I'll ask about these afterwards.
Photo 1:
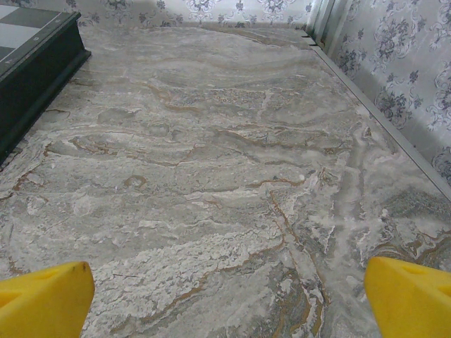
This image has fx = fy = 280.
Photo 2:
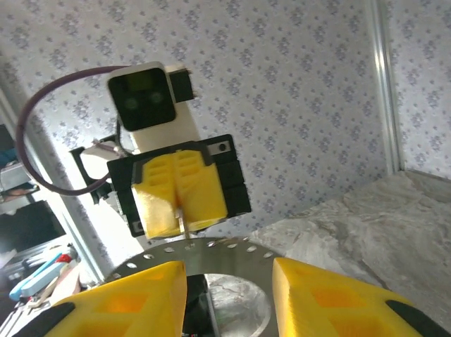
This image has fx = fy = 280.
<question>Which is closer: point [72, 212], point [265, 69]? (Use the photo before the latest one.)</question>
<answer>point [72, 212]</answer>
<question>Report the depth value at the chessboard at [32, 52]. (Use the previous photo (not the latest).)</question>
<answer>216 millimetres</answer>
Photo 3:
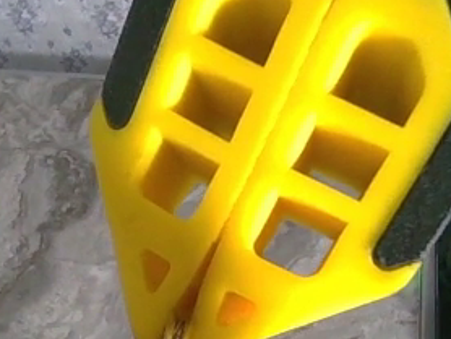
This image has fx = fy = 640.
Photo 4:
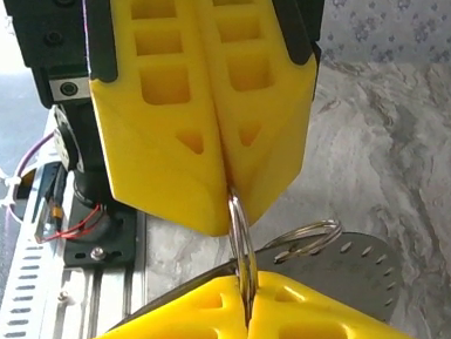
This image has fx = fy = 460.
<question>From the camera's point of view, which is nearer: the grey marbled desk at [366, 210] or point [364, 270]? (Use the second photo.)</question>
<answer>point [364, 270]</answer>
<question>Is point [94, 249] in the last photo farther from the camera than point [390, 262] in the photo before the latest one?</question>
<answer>yes</answer>
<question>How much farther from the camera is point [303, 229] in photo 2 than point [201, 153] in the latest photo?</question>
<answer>673 millimetres</answer>
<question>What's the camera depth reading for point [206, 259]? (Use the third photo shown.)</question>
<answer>92 millimetres</answer>
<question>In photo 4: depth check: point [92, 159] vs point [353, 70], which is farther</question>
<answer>point [353, 70]</answer>
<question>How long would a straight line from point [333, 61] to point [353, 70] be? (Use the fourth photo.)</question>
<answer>37 millimetres</answer>
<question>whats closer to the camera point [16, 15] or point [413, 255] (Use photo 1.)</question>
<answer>point [413, 255]</answer>
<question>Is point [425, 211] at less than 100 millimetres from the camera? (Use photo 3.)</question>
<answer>yes</answer>
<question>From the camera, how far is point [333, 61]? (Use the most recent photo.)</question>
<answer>748 millimetres</answer>
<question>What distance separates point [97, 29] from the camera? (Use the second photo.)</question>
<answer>675 millimetres</answer>
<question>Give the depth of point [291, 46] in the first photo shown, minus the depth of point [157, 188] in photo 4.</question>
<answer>270 millimetres</answer>
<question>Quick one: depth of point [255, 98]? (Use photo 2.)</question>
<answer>800 millimetres</answer>
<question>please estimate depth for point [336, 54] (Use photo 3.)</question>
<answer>85 millimetres</answer>
